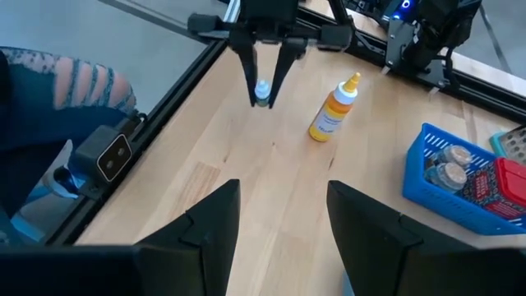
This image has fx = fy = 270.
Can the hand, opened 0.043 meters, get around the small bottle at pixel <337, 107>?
yes

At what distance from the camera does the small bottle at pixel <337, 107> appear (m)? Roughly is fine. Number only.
0.35

